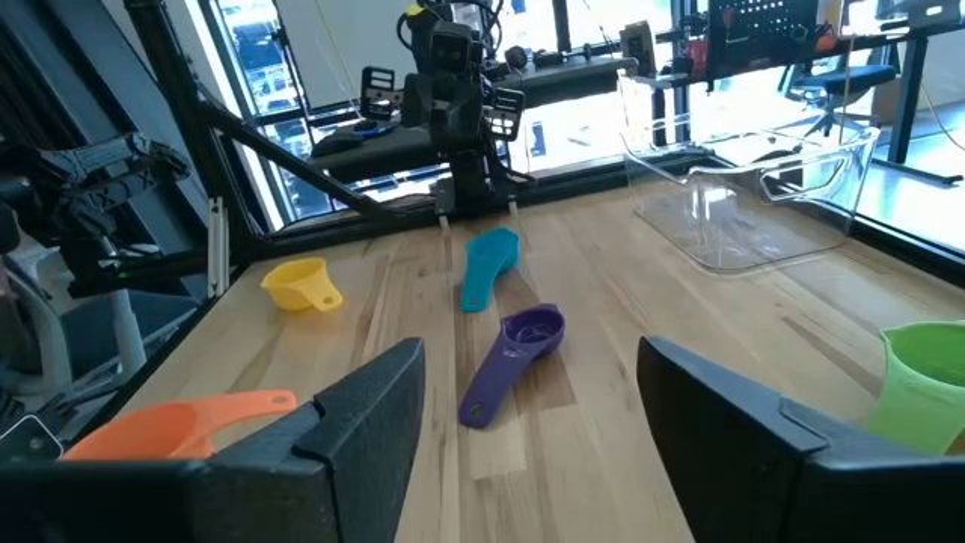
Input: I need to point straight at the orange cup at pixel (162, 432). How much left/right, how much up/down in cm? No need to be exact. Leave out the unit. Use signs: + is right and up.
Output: [-23, -16]
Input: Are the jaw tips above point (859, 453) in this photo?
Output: yes
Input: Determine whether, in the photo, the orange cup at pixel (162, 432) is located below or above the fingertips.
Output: below
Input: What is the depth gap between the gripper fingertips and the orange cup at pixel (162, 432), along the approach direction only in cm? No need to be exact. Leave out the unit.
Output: 17
